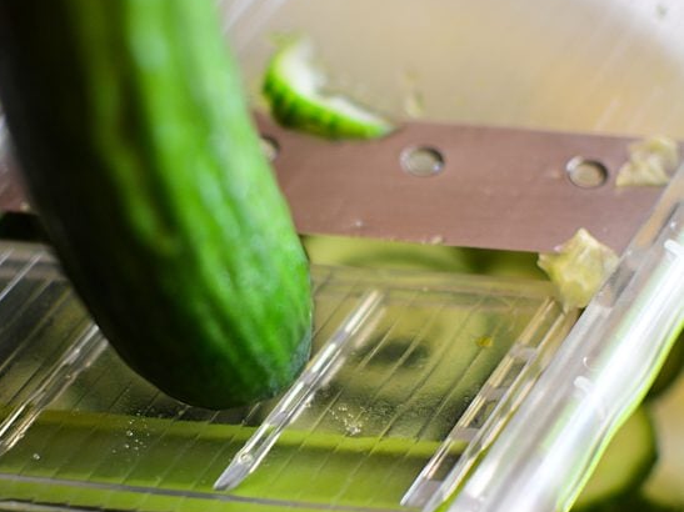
How far should the jaws open to grab the cucumber scrap at 314,96? 11 millimeters
